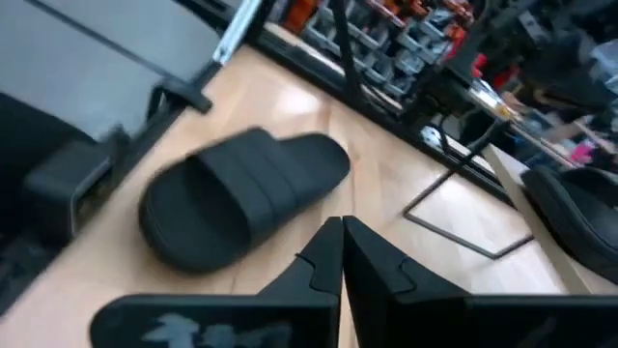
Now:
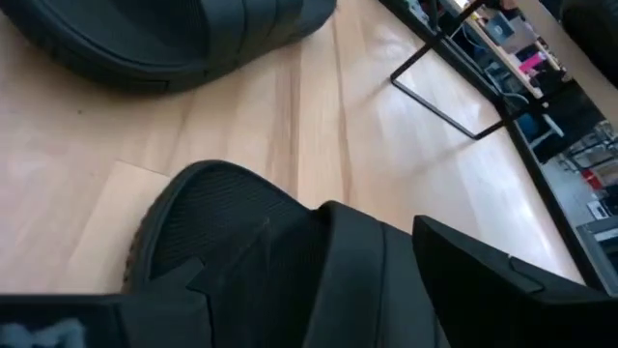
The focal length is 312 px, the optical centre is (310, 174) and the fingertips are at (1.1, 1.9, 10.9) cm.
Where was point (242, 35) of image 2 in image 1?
[274, 220]
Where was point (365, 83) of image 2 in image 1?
[378, 221]
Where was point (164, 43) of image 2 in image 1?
[224, 237]
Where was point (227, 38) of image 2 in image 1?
[263, 229]
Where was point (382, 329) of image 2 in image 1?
out of view
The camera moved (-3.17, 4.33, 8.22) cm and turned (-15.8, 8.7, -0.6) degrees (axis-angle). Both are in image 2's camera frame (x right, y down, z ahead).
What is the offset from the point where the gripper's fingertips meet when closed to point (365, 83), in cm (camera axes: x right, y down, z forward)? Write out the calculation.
In image 1: (378, 221)
Lens distortion: small
With the camera's turn undone = (378, 221) rotated by (15.8, -8.7, 0.6) degrees = (329, 135)
Disparity in y = 135 - 83 = 52 px
Pixels from centre = 135 - 174 = -39 px
Depth = (focal length * move down - pixels from centre * move ahead) / disparity = (312 * 4.33 - (-39) * 8.22) / 52 = (1350.96 - (-320.58)) / 52 = 1671.54 / 52 = 32.1 cm
Right of the camera = (x - centre x) * depth / focal length = (365 - 310) * 32.1 / 312 = 5.7 cm
Down from the camera = (y - centre y) * depth / focal length = (83 - 174) * 32.1 / 312 = -9.4 cm
Offset = (right, down, depth) - fingertips = (5.7, -9.4, 32.1) - (1.1, 1.9, 10.9) = (4.6, -11.3, 21.2) cm
Would closing now pinch that exact spot? no
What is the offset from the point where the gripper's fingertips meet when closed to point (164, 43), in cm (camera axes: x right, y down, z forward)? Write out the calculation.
In image 1: (224, 237)
Lens distortion: small
With the camera's turn undone = (224, 237) rotated by (15.8, -8.7, 0.6) degrees = (172, 150)
Disparity in y = 150 - 43 = 107 px
Pixels from centre = 150 - 174 = -24 px
Depth = (focal length * move down - pixels from centre * move ahead) / disparity = (312 * 4.33 - (-24) * 8.22) / 107 = (1350.96 - (-197.28)) / 107 = 1548.24 / 107 = 14.5 cm
Right of the camera = (x - centre x) * depth / focal length = (164 - 310) * 14.5 / 312 = -6.8 cm
Down from the camera = (y - centre y) * depth / focal length = (43 - 174) * 14.5 / 312 = -6.1 cm
Offset = (right, down, depth) - fingertips = (-6.8, -6.1, 14.5) - (1.1, 1.9, 10.9) = (-7.9, -8.0, 3.6) cm
Would closing now pinch that exact spot? no
